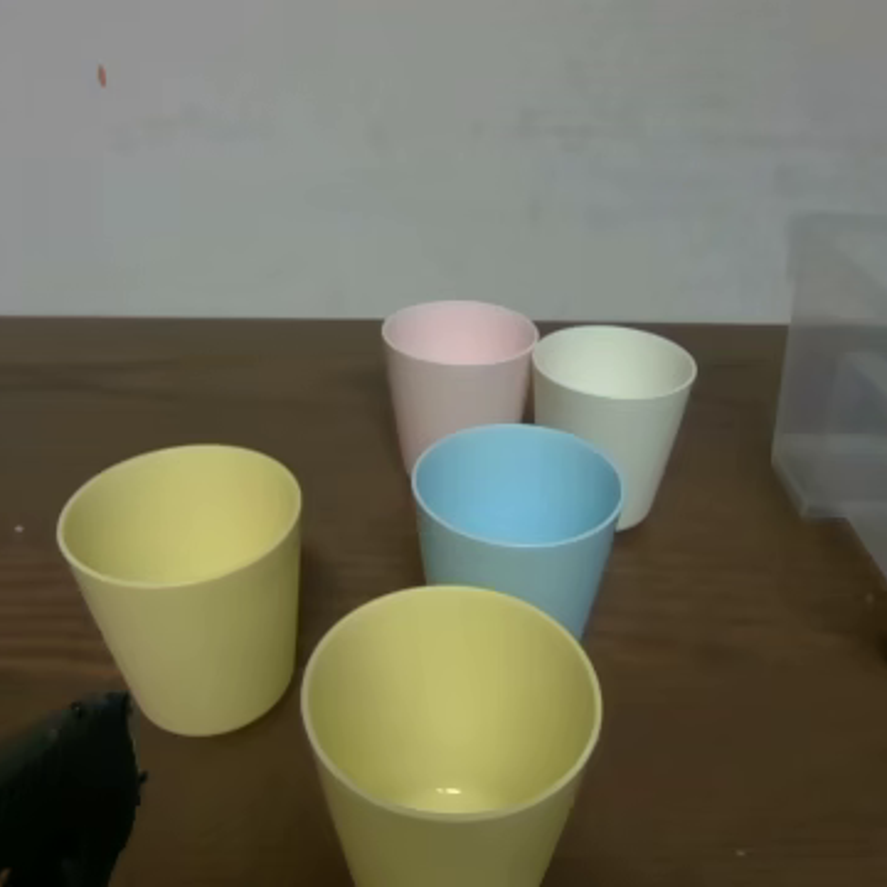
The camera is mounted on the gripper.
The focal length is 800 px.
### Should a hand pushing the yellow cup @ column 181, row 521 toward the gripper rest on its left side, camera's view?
yes

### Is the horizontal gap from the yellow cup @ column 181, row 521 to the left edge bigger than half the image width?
no

